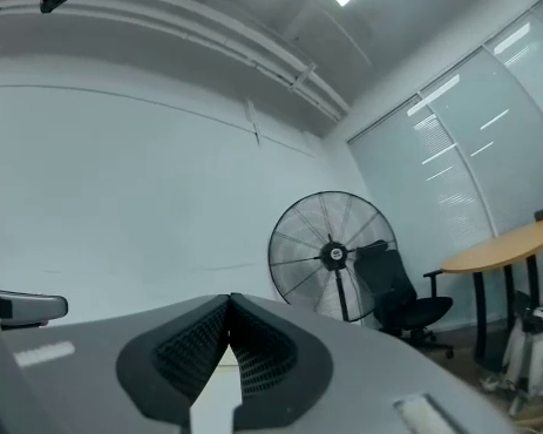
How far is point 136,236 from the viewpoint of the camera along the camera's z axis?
0.629 m

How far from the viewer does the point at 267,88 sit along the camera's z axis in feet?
7.059

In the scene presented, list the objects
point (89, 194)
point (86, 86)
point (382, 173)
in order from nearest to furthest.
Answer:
1. point (89, 194)
2. point (86, 86)
3. point (382, 173)

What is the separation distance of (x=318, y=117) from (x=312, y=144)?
0.732 meters

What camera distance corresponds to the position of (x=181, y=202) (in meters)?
0.827

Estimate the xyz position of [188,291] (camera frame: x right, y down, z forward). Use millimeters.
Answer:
(-363, 343, 706)

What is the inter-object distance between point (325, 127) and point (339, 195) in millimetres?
1819

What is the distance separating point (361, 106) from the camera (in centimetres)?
206.3

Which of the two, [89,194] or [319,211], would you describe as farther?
[319,211]

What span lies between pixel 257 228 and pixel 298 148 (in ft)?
3.945

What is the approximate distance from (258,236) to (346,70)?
2.725 m

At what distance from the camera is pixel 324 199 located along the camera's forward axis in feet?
3.751

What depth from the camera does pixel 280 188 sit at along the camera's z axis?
1415 mm

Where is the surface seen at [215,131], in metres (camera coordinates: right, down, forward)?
(-0.394, -0.629, 1.170)

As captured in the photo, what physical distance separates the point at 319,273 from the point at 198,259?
0.725 meters

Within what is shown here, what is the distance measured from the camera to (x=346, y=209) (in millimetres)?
1115

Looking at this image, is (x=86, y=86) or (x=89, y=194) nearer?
(x=89, y=194)

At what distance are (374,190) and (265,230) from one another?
1579mm

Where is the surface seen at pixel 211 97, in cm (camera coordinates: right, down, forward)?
(-49.7, -108.0, 134.1)

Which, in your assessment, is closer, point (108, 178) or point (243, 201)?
point (108, 178)

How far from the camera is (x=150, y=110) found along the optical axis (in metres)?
0.864

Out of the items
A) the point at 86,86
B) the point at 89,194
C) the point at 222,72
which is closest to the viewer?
the point at 89,194

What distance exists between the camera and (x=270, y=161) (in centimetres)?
146.2
